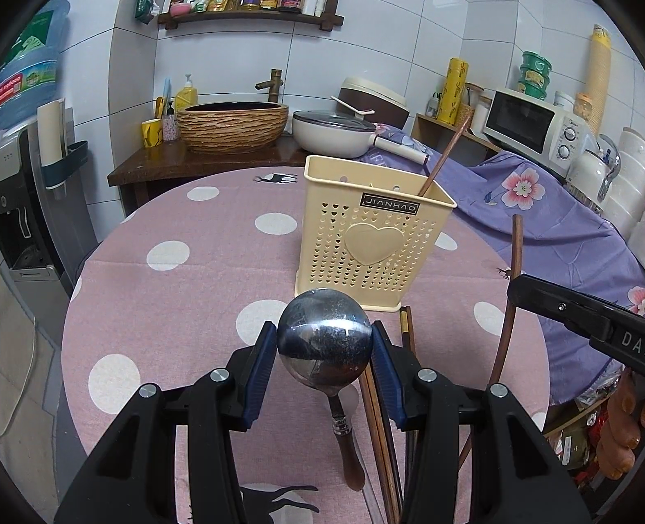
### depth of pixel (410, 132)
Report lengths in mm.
Roughly 1167 millimetres.

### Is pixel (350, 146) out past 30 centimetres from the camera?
Yes.

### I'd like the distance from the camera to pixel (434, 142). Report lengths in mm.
Roughly 1208 millimetres.

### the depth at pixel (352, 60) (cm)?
Roughly 86.2 centimetres.

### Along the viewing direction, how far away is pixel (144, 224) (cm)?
Roughly 36.3 centimetres.

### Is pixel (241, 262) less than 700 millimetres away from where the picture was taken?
Yes.

